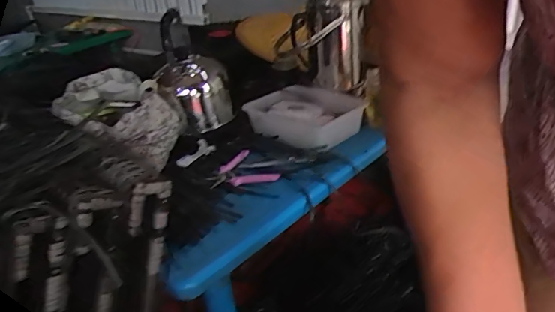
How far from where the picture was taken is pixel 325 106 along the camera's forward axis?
4.008 feet

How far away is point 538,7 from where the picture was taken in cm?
17.8

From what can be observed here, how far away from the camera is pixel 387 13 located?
1.174 meters

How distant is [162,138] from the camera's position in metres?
1.029

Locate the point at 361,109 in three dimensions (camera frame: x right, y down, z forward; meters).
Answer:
(0.202, -0.111, 1.071)

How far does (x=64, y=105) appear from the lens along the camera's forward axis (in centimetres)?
100.6

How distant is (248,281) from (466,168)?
4.064ft

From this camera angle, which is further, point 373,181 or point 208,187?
point 373,181

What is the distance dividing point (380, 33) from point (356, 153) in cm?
42.3

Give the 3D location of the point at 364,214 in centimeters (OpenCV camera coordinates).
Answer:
(30.5, 20.6, 154.9)

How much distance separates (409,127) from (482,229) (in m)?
0.081

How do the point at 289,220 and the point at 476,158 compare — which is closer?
the point at 476,158

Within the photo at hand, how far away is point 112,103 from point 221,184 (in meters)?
0.309

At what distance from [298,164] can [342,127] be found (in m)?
0.152

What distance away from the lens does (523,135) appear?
38.3 centimetres

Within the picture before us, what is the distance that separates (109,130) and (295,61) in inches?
23.23

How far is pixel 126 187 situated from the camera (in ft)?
2.187

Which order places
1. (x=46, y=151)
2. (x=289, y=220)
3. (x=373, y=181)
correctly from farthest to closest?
(x=373, y=181) → (x=289, y=220) → (x=46, y=151)

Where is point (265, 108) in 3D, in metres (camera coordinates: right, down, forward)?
(-0.031, -0.125, 1.168)

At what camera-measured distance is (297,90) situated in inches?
49.59

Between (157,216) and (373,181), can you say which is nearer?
(157,216)

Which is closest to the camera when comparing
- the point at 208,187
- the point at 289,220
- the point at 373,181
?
the point at 289,220

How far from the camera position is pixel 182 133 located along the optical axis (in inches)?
42.92
